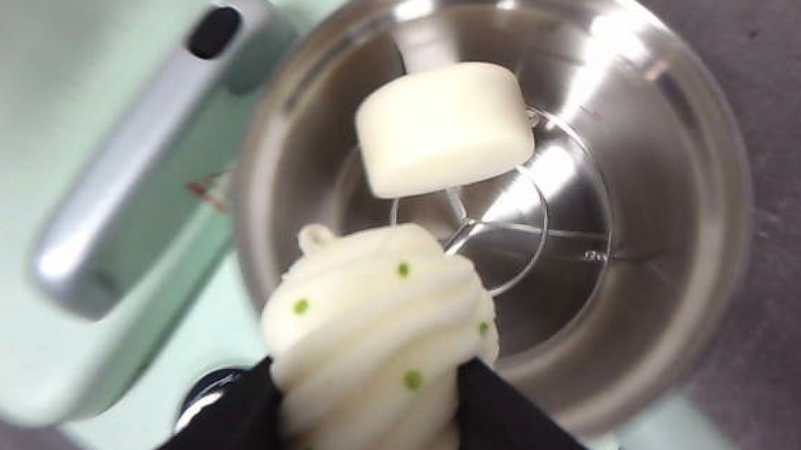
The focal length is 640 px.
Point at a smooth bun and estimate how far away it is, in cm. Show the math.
Pixel: (446, 128)
Endpoints: (358, 145), (528, 111)
Size in pixels = sqrt((528 - 358)^2 + (145 - 111)^2) = 173 px
True size ≈ 6.3 cm
Depth = focal length * true size / size in pixels = 640 * 6.3 / 173 = 23.3 cm
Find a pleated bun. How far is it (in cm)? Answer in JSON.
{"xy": [378, 382], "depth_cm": 10.6}
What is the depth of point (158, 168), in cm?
23.2
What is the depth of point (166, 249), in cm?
26.2
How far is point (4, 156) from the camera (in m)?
0.28
